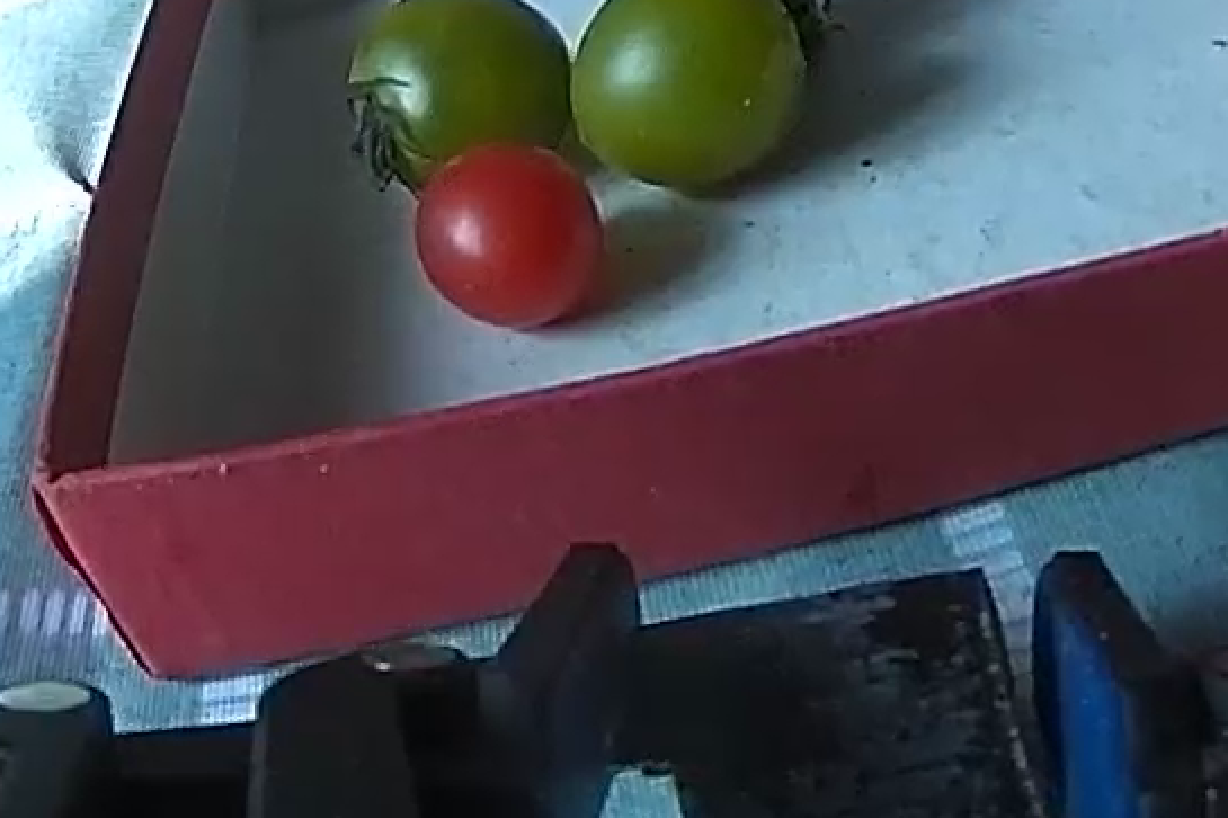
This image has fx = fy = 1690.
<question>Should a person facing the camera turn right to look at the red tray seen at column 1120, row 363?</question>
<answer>No.</answer>
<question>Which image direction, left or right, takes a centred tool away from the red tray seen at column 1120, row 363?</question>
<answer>Left.</answer>
